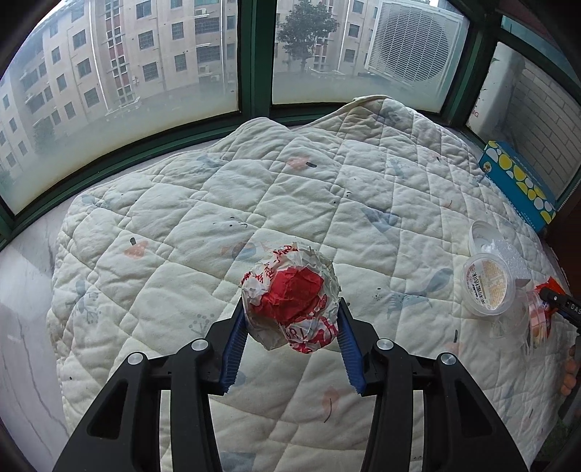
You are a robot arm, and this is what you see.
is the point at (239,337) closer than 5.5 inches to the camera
Yes
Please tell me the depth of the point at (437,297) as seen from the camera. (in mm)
182 millimetres
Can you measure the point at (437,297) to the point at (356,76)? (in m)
0.434 metres
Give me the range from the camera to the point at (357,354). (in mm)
73 millimetres
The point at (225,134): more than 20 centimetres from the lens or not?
Yes
